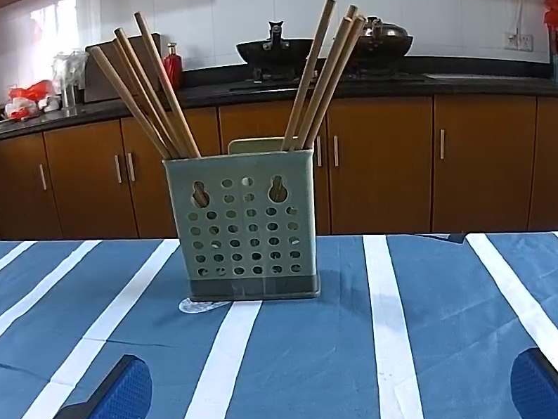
Would the dark utensil seen at 276,55 need a longer hook than the chopstick seen at 307,78 to pull it in to the camera?
Answer: Yes
Suppose the chopstick seen at 307,78 were placed in the dark utensil seen at 276,55's spot. Would it appear larger in the camera image than it does now?
Answer: No
